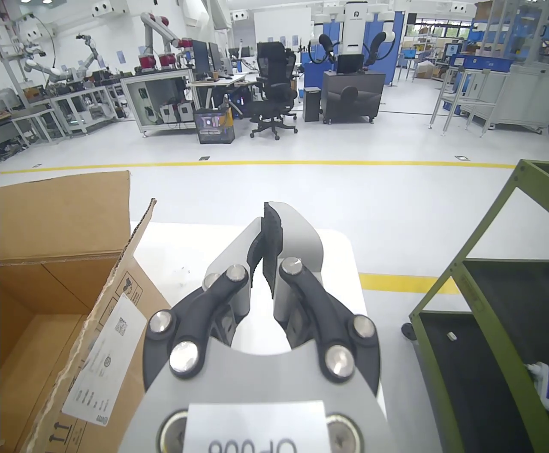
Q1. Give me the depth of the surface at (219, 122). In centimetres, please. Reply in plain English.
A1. From the viewpoint of this photo, the surface at (219, 122) is 267.9 centimetres away.

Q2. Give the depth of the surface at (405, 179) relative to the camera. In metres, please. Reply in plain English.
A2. Seen from the camera, the surface at (405, 179) lies at a depth of 1.811 metres.

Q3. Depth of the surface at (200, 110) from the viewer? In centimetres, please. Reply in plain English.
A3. The surface at (200, 110) appears at a camera distance of 265.0 centimetres.

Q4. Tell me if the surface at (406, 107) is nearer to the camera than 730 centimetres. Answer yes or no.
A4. Yes.

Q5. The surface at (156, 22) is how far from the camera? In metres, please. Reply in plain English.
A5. From the viewpoint of this photo, the surface at (156, 22) is 2.737 metres away.

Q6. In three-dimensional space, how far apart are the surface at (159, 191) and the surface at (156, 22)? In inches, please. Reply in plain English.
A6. In the real scene, the surface at (159, 191) and the surface at (156, 22) are separated by 108.9 inches, point to point.

